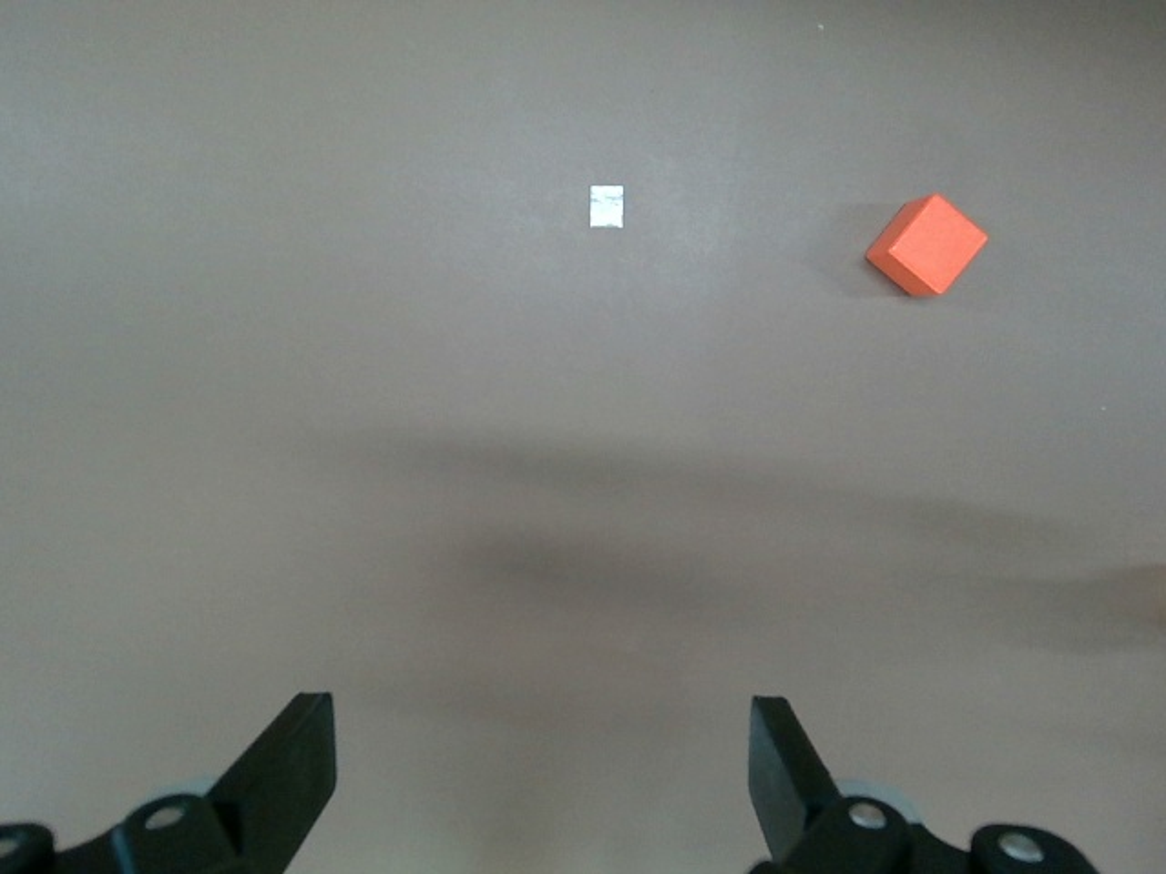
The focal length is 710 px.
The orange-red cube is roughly 6 centimeters across.
